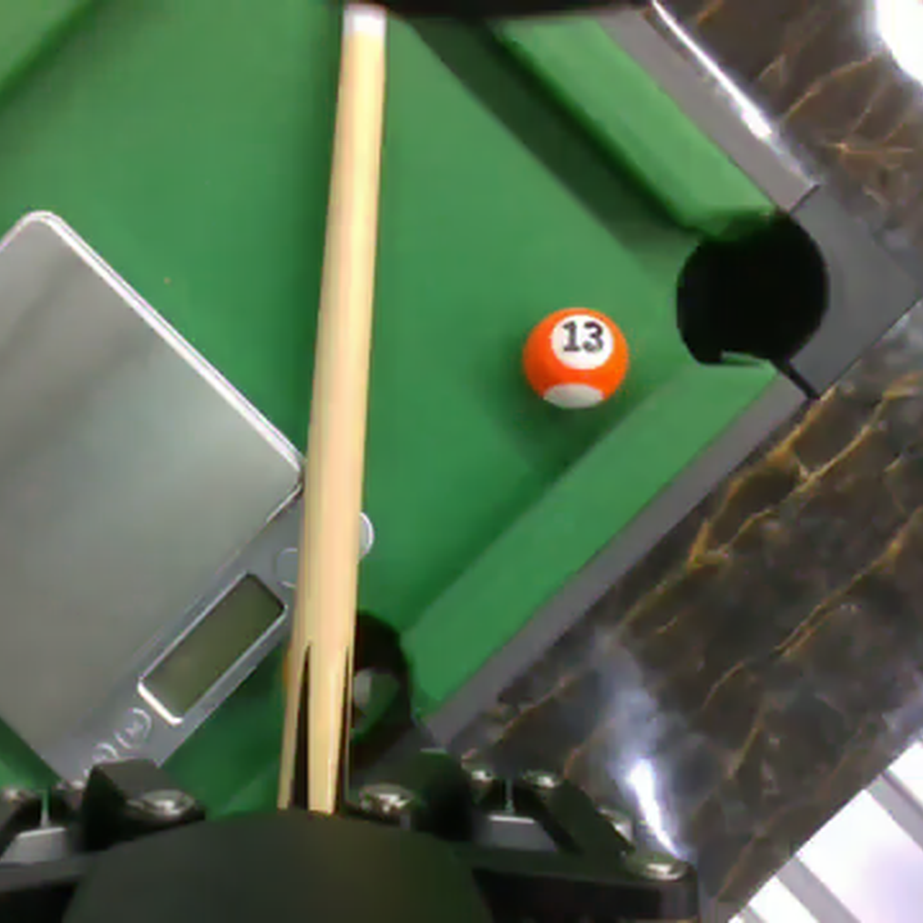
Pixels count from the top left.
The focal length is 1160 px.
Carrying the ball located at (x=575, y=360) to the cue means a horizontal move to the left in the frame.
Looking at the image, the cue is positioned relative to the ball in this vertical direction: down.
